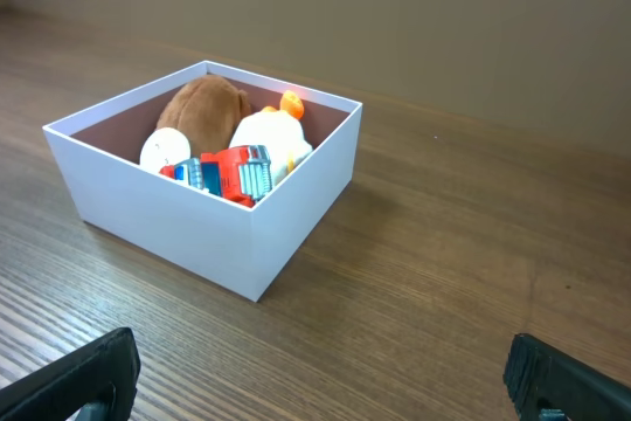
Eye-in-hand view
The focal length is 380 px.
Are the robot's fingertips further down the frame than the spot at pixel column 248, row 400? No
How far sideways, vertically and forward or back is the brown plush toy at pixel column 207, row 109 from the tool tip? Left by 11.4 cm / up by 1.0 cm / forward by 28.1 cm
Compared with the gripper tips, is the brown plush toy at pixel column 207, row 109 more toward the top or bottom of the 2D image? Top
